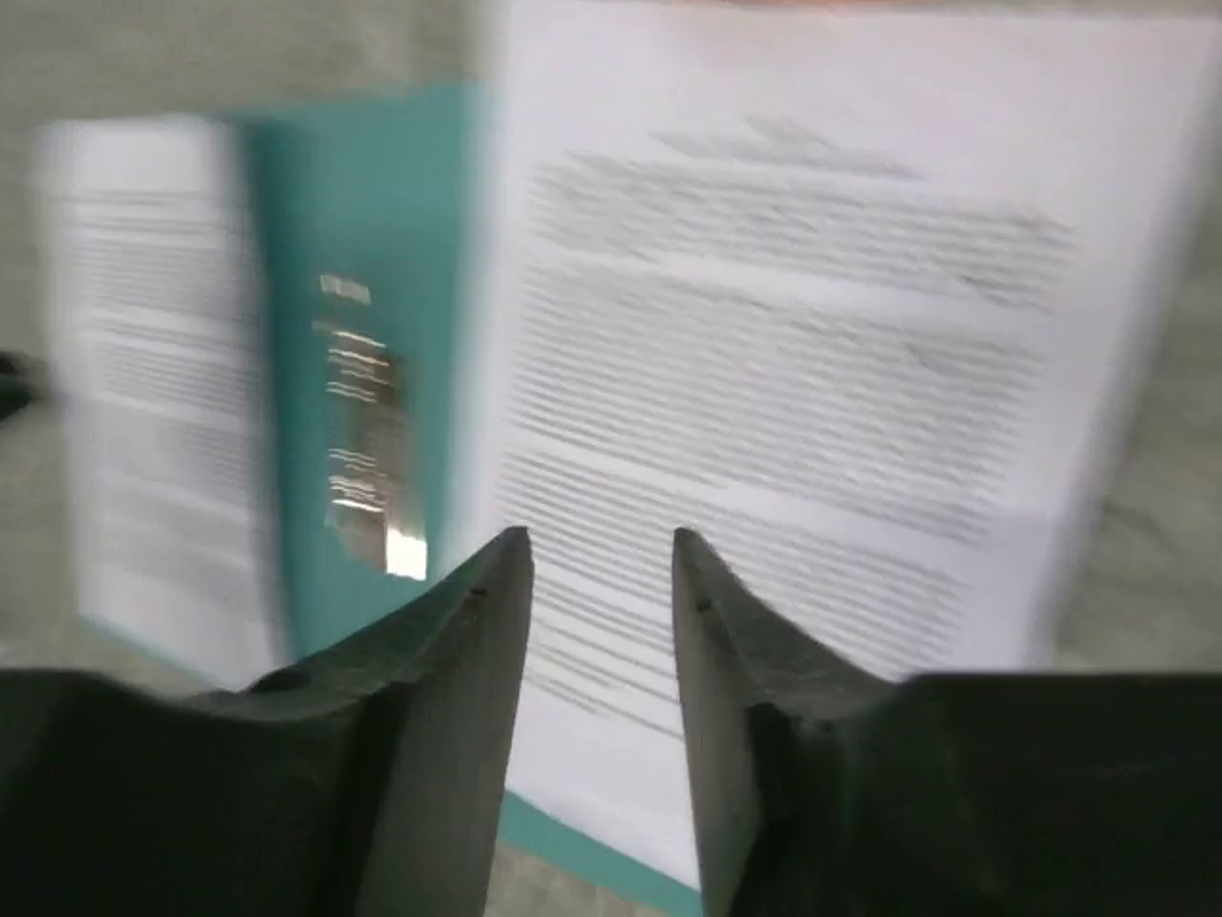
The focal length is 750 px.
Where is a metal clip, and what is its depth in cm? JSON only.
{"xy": [375, 514], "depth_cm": 34.1}
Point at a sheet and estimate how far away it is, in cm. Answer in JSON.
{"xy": [829, 268], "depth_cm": 22.8}
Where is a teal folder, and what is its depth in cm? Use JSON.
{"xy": [358, 180], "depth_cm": 31.9}
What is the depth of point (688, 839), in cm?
28.2
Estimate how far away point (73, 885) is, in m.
0.04
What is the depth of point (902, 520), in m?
0.23
